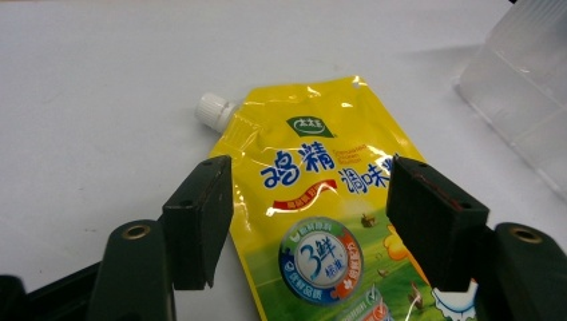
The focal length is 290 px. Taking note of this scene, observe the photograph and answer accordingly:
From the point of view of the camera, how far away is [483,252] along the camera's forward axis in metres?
0.068

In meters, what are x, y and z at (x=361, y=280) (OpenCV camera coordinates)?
(0.038, 0.058, 0.141)

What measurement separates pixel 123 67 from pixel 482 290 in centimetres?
23.7

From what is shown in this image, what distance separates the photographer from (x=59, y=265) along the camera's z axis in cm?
13.5

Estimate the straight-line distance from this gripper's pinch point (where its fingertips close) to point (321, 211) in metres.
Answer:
0.048

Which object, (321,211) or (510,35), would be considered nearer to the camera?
(321,211)

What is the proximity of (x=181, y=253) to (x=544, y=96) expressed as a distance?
0.955 ft

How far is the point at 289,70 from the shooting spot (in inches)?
9.87

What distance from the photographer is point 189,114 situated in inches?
7.88

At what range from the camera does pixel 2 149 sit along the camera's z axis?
15.8 cm

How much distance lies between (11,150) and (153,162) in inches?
2.89

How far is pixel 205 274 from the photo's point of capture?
0.239 ft

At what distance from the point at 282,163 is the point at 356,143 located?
63 mm

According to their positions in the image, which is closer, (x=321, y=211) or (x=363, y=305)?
(x=363, y=305)

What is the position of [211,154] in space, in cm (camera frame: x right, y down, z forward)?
(-4.2, -0.4, 17.0)

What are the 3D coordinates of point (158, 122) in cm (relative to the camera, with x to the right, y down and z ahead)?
(-8.3, -2.5, 19.1)

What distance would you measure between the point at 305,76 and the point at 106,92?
0.497ft

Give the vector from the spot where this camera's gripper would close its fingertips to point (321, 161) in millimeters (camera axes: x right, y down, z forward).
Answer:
(13, -7, 62)

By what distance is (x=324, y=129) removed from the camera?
0.663 ft

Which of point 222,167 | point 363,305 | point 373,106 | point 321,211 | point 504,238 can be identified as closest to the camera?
point 504,238

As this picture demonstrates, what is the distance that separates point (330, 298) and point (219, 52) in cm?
20.3

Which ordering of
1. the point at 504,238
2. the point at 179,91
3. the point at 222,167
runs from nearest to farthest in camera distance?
the point at 504,238 → the point at 222,167 → the point at 179,91

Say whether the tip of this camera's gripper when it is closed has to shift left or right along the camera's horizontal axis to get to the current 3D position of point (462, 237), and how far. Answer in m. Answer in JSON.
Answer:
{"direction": "right", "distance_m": 0.034}

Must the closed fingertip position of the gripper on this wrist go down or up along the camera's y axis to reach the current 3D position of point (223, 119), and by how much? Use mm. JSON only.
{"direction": "up", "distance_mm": 33}

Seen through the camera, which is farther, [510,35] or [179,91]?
[510,35]

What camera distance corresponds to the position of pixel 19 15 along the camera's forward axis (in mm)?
213

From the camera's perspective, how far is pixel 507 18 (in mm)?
245
